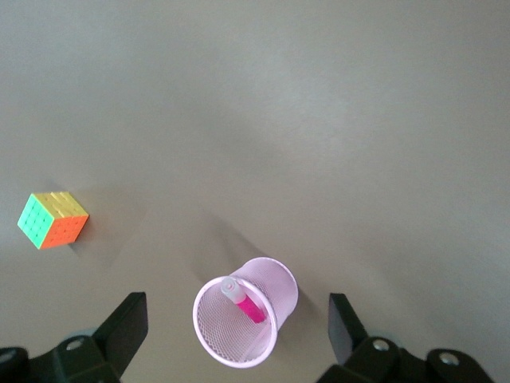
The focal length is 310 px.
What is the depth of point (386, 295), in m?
0.335
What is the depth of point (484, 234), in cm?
29.9
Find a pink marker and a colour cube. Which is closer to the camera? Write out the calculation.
Pink marker: pixel (245, 300), depth ≈ 31.2 cm
Colour cube: pixel (52, 219), depth ≈ 43.6 cm
Comparison: 31.2 < 43.6
Closer to the camera: pink marker
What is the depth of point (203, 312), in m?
0.326
